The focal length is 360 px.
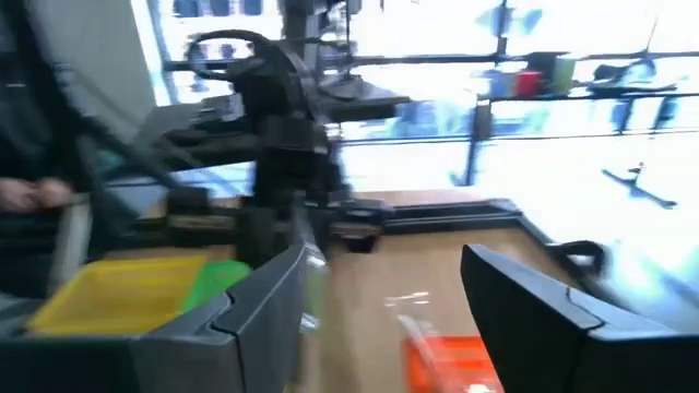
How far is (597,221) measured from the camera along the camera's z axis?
231.8 centimetres

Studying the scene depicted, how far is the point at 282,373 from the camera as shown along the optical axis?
0.081 metres

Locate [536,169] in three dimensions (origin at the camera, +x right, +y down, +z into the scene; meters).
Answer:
(1.584, -0.227, 3.083)

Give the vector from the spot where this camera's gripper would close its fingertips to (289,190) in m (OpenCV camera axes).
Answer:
(-0.066, -0.023, 0.188)

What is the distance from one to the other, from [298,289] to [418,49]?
11.485 feet

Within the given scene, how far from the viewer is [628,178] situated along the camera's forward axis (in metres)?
2.925

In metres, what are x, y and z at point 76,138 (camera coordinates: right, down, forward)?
(-0.403, -0.083, 0.502)

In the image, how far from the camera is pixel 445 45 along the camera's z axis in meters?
3.237

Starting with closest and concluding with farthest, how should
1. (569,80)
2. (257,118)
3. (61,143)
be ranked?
1. (257,118)
2. (61,143)
3. (569,80)

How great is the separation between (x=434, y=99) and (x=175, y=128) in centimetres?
287.4

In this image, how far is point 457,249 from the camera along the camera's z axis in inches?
23.07

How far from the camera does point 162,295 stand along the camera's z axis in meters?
0.477

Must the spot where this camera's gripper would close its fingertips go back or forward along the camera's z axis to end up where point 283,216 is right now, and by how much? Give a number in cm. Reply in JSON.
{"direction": "forward", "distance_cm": 17.1}

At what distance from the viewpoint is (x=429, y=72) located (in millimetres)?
3322

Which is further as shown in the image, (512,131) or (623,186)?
(512,131)

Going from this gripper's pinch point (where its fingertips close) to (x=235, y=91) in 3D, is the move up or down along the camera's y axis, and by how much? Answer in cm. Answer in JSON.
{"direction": "up", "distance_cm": 11.2}

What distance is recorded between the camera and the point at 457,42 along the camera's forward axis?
3225 millimetres

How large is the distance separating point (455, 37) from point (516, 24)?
0.539 m

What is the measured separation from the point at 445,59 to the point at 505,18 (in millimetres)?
613

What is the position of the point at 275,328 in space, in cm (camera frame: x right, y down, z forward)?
(-1.7, 2.8, 7.5)

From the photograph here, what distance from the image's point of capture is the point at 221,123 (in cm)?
97.9

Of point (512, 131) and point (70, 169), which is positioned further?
point (512, 131)

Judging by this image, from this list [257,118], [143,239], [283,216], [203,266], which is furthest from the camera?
[143,239]

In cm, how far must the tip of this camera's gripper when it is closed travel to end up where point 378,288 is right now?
40.6

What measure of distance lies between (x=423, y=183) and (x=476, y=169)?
1.908 feet

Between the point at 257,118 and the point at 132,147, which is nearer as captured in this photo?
the point at 257,118

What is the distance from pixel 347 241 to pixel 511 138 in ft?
11.843
